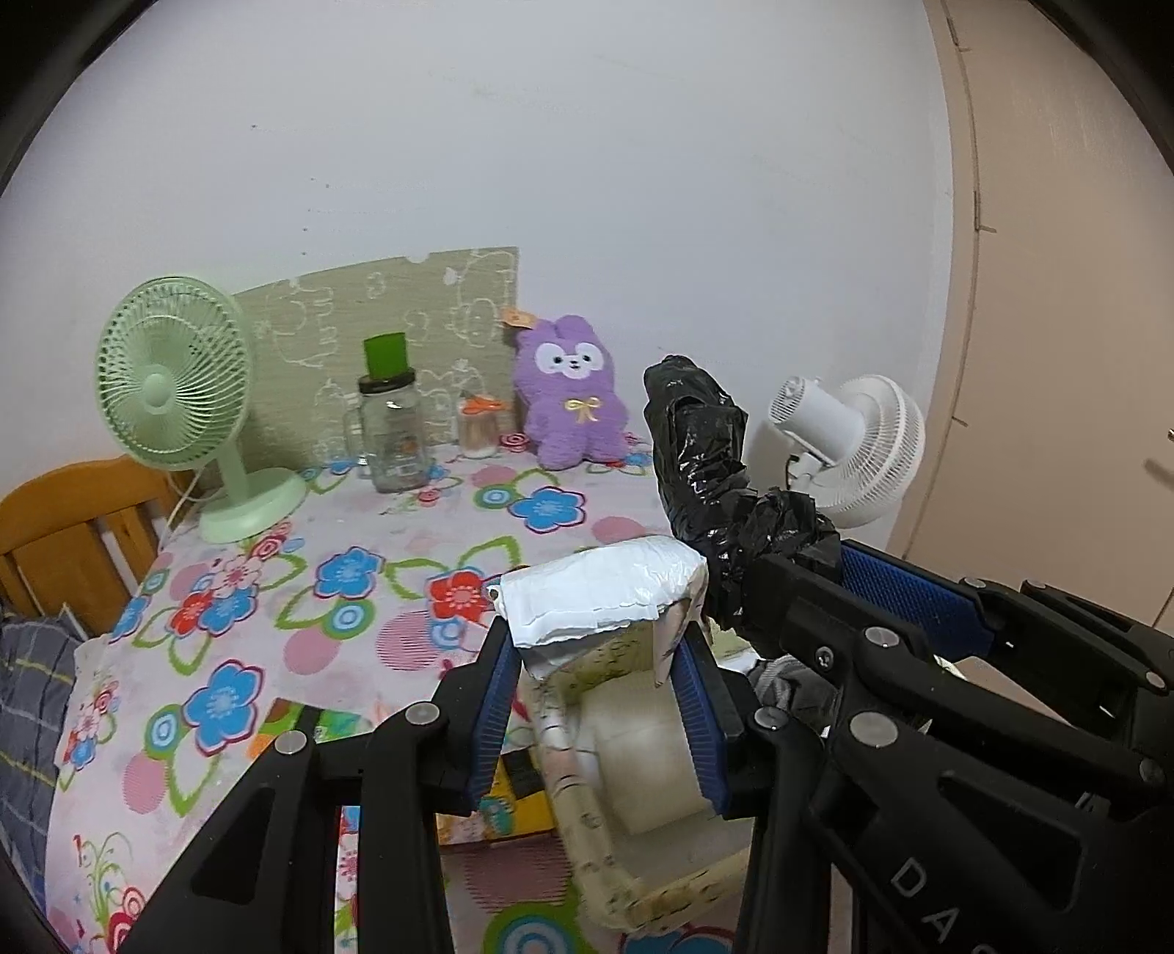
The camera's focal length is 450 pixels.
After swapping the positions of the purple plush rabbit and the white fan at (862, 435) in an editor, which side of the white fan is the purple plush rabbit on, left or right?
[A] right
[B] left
A
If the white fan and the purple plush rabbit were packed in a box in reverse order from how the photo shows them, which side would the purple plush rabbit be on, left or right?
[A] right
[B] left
A
